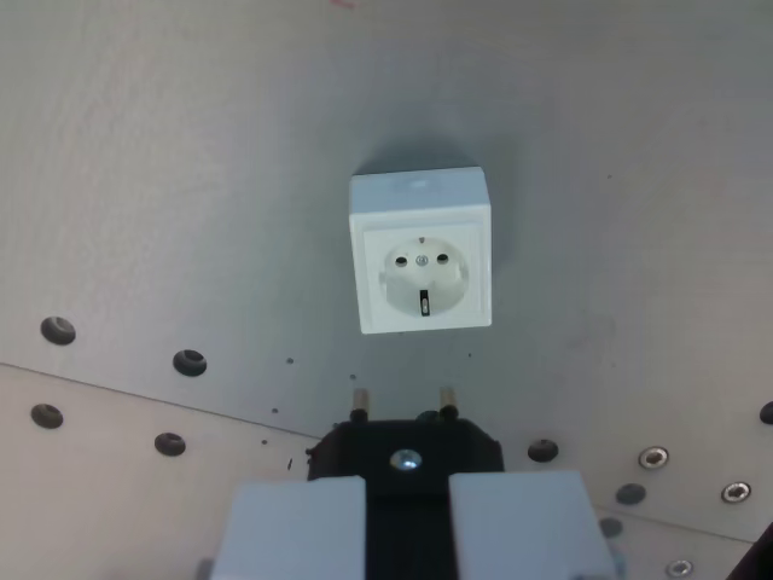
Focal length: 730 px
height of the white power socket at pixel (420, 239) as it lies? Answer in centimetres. It stands 4.9 cm high.
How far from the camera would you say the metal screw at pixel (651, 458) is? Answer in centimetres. Roughly 42.9 cm from the viewpoint.
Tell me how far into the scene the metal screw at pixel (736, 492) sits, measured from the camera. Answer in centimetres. About 44.1 cm.
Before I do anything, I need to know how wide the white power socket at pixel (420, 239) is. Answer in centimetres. Best guess: 5.9 cm.
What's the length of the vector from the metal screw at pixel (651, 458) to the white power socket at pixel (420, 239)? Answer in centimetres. About 21.6 cm.
